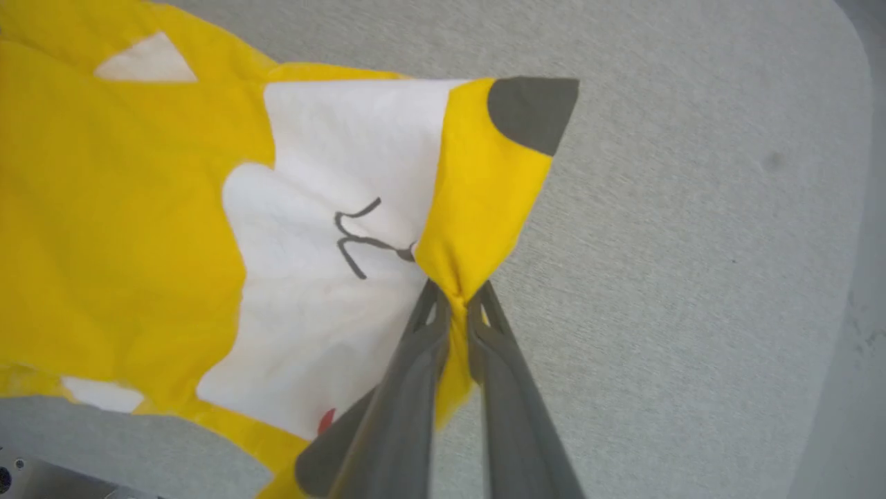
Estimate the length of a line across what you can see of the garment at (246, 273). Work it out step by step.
True span ≈ 16.5 cm
Endpoints: (217, 431), (285, 63)
Apparent span = sqrt((285 - 217)^2 + (431 - 63)^2) = 374 px
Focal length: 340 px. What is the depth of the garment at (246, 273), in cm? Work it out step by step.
Distance = focal length * true span / apparent span = 340 * 16.5 / 374 = 15.0 cm
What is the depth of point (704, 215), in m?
0.197
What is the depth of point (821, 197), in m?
0.224
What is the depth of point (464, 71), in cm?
16.8
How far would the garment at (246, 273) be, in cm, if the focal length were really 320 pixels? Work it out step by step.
Distance = focal length * true span / apparent span = 320 * 16.5 / 374 = 14.1 cm
